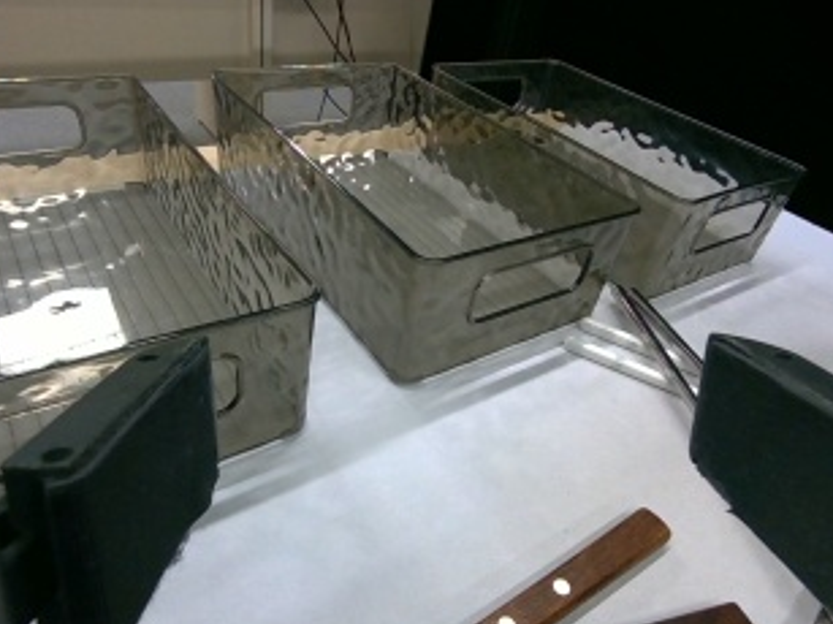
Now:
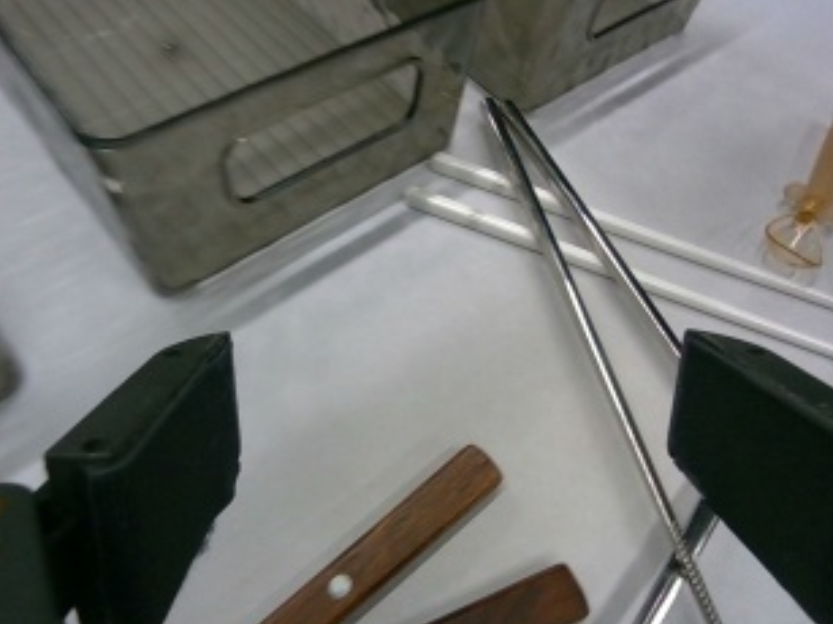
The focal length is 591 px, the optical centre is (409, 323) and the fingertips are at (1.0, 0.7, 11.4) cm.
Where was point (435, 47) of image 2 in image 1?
[602, 240]
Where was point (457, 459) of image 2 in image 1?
[634, 516]
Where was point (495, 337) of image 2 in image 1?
[645, 443]
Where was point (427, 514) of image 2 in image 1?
[619, 547]
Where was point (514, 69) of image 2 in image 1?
[635, 269]
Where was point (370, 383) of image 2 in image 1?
[555, 461]
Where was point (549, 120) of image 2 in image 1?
[661, 307]
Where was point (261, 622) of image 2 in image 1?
[504, 605]
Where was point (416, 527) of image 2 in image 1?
[612, 556]
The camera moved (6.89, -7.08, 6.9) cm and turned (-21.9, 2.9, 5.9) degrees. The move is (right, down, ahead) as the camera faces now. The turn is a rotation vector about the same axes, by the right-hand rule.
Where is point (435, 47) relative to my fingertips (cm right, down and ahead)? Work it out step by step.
Same point in image 1: (602, 240)
Lens distortion: small
Corrected for the turn = (602, 240) rotated by (21.9, -2.9, -5.9) degrees = (572, -35)
Parallax in x = 572 - 435 = 137 px
Pixels from centre = 572 - 409 = 163 px
Depth = (focal length * move right - pixels from centre * move ahead) / parallax = (591 * 6.89 - 163 * 6.9) / 137 = (4071.99 - 1124.7) / 137 = 2947.29 / 137 = 21.5 cm
Right of the camera = (x - centre x) * depth / focal length = (435 - 409) * 21.5 / 591 = 0.9 cm
Down from the camera = (y - centre y) * depth / focal length = (47 - 323) * 21.5 / 591 = -10.0 cm
From the fingertips = (right, down, depth) - fingertips = (0.9, -10.0, 21.5) - (1.0, 0.7, 11.4) = (-0.1, -10.7, 10.1) cm
Would closing now pinch that exact spot? no
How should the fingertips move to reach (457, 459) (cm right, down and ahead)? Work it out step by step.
Same point in image 1: (634, 516)
Lens distortion: small
Corrected for the turn = (634, 516) rotated by (21.9, -2.9, -5.9) degrees = (598, 262)
Parallax in y = 262 - 459 = -197 px
Pixels from centre = 262 - 323 = -61 px
Depth = (focal length * move down - pixels from centre * move ahead) / parallax = (591 * (-7.08) - (-61) * 6.9) / (-197) = (-4184.28 - (-420.9)) / (-197) = -3763.38 / (-197) = 19.1 cm
Right of the camera = (x - centre x) * depth / focal length = (457 - 409) * 19.1 / 591 = 1.6 cm
Down from the camera = (y - centre y) * depth / focal length = (459 - 323) * 19.1 / 591 = 4.4 cm
From the fingertips = (right, down, depth) - fingertips = (1.6, 4.4, 19.1) - (1.0, 0.7, 11.4) = (0.6, 3.7, 7.7) cm
Would closing now pinch that exact spot? no
